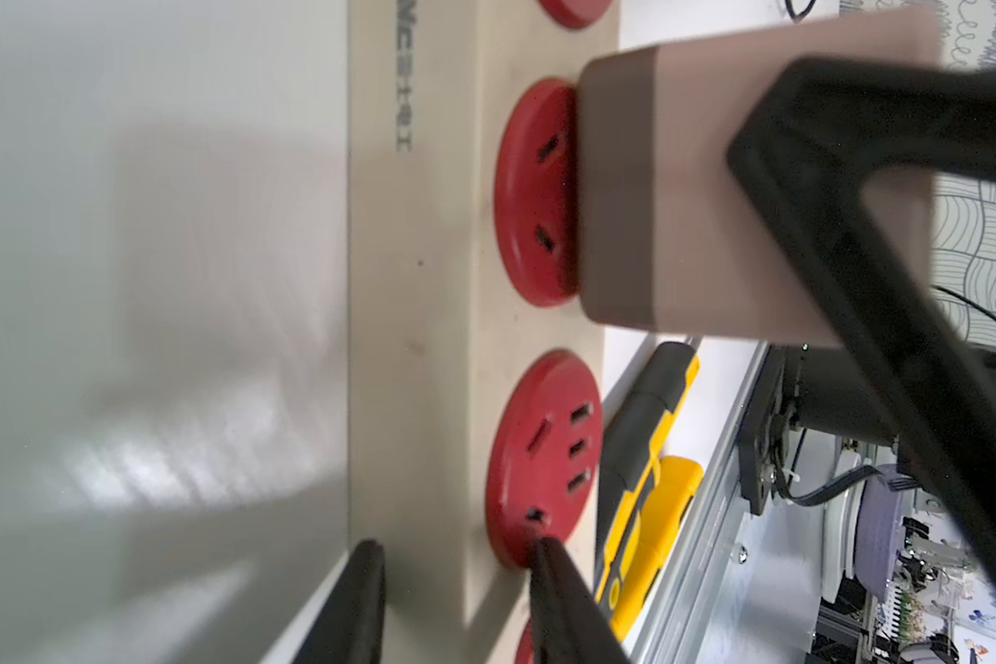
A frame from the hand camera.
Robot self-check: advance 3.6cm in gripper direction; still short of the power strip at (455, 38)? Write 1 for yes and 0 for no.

0

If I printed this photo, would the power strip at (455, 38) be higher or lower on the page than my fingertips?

higher

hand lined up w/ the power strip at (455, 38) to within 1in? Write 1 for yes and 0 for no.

0

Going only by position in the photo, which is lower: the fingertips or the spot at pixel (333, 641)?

the spot at pixel (333, 641)

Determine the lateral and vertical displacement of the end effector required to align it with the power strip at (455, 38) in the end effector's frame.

left 0.1cm; up 8.0cm

